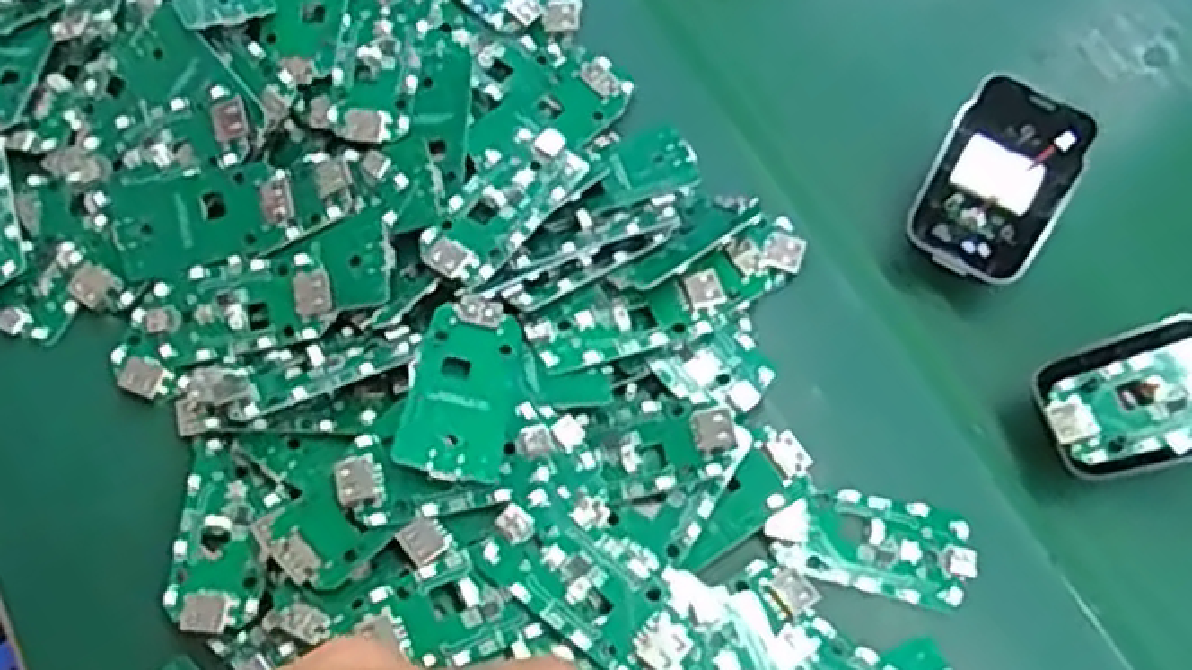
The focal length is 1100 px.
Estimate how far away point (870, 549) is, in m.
0.34
